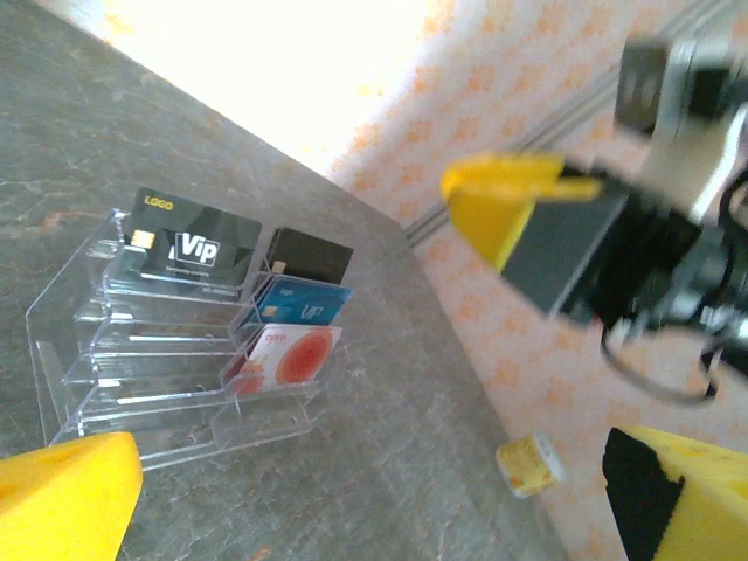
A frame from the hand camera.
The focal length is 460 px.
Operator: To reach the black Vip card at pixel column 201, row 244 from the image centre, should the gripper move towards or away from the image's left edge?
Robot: towards
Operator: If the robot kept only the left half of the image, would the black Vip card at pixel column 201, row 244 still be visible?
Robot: yes
